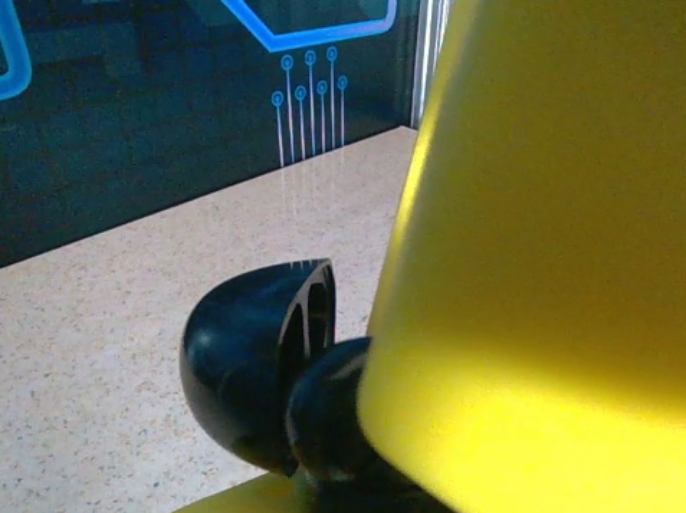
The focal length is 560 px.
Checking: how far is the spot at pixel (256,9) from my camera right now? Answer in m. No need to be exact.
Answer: 0.63 metres
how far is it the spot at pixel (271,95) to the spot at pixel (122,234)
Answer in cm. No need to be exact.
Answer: 24 centimetres
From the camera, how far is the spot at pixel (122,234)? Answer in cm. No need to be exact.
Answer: 58 centimetres
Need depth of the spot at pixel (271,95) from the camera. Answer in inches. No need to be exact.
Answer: 27 inches
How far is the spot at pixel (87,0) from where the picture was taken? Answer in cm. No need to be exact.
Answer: 50 centimetres
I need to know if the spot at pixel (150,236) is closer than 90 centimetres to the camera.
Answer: yes
